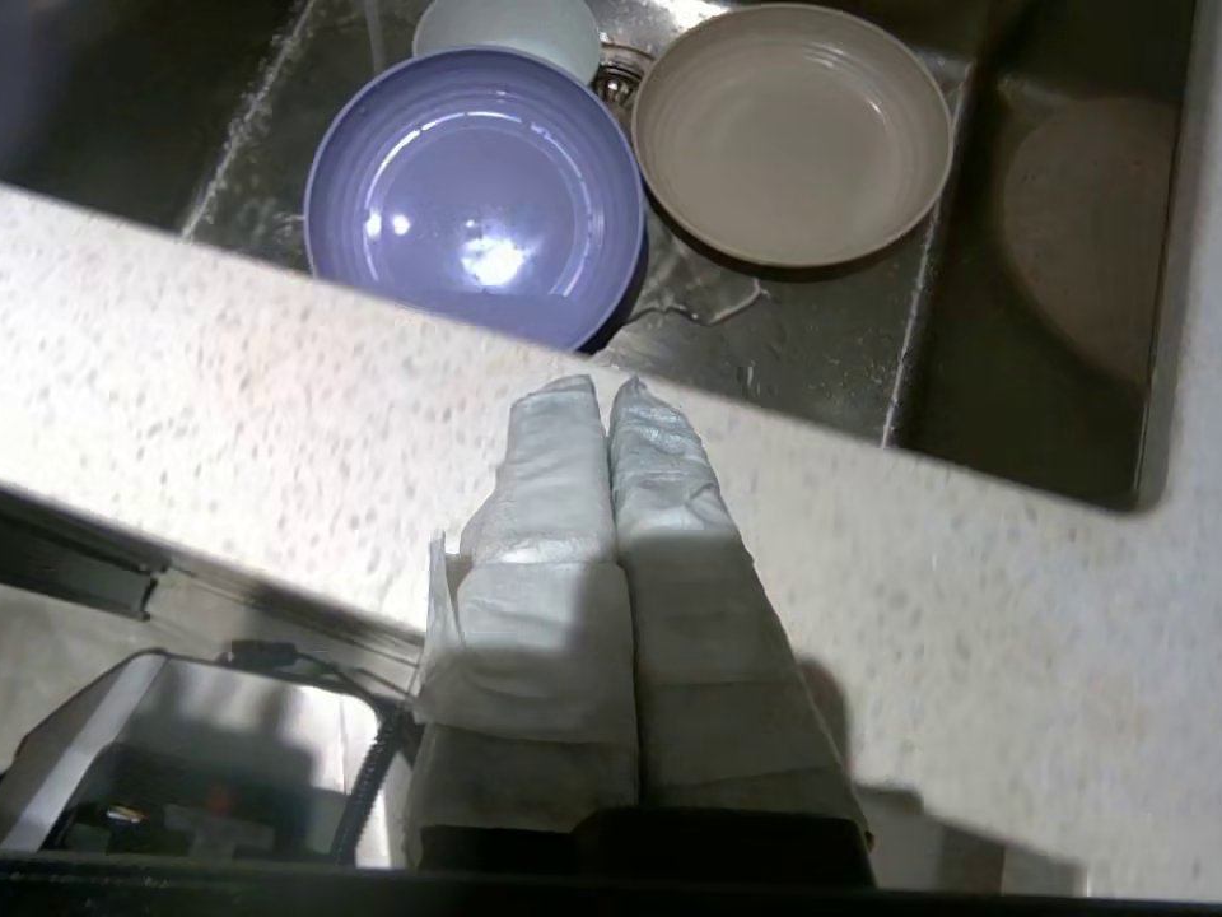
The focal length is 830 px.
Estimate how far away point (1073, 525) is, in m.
0.24
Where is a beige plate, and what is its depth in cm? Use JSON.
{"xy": [791, 125], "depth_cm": 53.5}
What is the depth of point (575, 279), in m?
0.47
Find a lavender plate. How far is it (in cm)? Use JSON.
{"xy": [474, 182], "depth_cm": 48.9}
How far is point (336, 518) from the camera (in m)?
0.25
